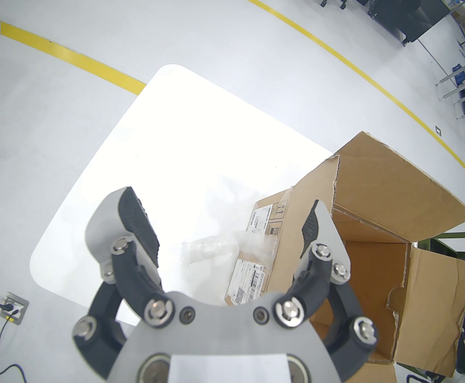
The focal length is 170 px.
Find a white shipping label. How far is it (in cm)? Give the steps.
Position in the image: (260, 215)
Edges: (255, 232), (263, 207)
Size in pixels = sqrt((263 - 255)^2 + (232 - 207)^2) = 26 px
Actual size: about 5.8 cm
Depth = focal length * actual size / size in pixels = 170 * 5.8 / 26 = 37.9 cm
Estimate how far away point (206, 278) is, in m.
0.376
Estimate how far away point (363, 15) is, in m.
2.048
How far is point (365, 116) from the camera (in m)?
1.602
